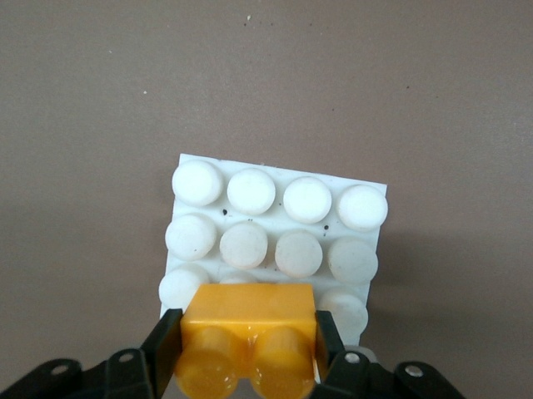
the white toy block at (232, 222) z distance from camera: 19.8 cm
